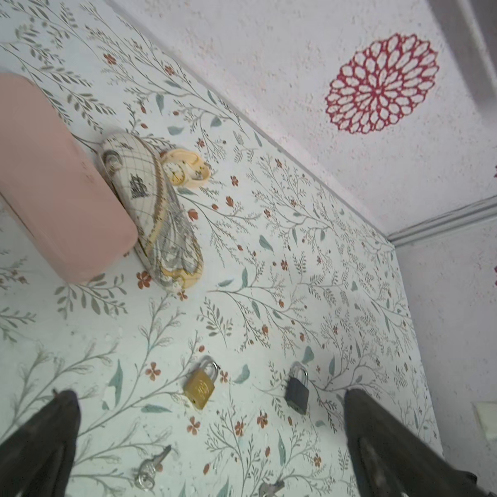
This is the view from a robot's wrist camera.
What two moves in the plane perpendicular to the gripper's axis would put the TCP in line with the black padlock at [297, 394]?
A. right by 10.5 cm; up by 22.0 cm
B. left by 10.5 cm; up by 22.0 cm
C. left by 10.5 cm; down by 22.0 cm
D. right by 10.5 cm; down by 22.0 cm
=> D. right by 10.5 cm; down by 22.0 cm
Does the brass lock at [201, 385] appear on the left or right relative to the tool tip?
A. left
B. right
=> A. left
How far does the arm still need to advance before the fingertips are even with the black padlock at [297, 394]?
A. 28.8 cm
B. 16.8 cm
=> B. 16.8 cm
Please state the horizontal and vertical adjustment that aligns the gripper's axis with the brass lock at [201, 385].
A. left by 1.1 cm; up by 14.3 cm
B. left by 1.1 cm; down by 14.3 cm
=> B. left by 1.1 cm; down by 14.3 cm
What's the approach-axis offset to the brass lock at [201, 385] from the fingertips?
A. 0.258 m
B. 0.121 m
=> B. 0.121 m
